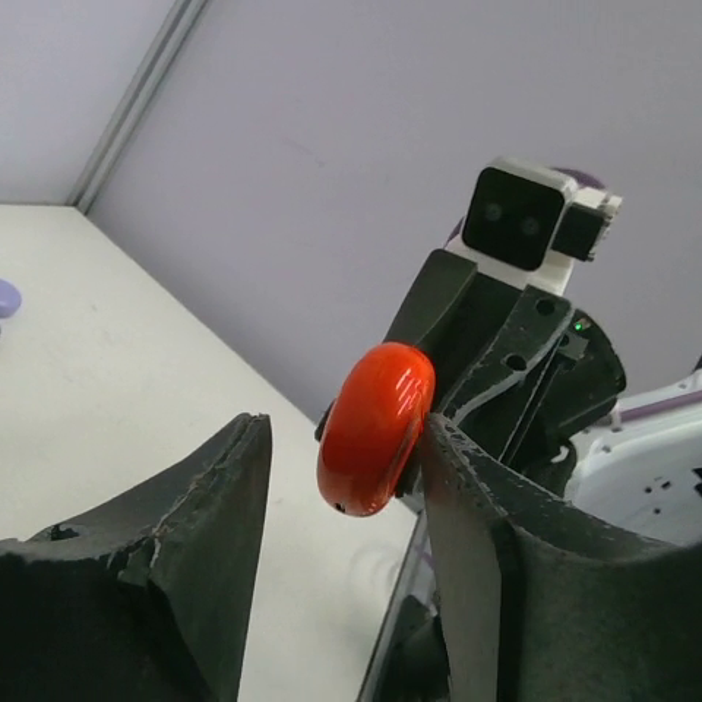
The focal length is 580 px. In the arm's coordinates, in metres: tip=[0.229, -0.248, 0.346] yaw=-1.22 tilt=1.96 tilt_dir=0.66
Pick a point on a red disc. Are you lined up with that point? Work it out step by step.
Red disc: at (379, 410)
Where the gripper would land, going straight down: (343, 426)
Gap right in the image: about 0.004 m
Gap up in the image: about -0.004 m
Image right, in the arm's axes = (cos(yaw), sin(yaw)) = (cos(-1.22), sin(-1.22)) = (0.344, -0.939)
Image up, in the arm's axes = (-sin(yaw), cos(yaw)) = (0.939, 0.344)
Move = gap right * image right + gap up * image up = 0.004 * (0.344, -0.939) + (-0.004) * (0.939, 0.344) = (-0.002, -0.005) m
Goal = tip + move = (0.229, -0.248) + (-0.002, -0.005) = (0.227, -0.253) m
Distance to move = sqrt((-0.002)^2 + (-0.005)^2) = 0.005 m
Lined up (within 0.02 m)? 0.005 < 0.02, so yes
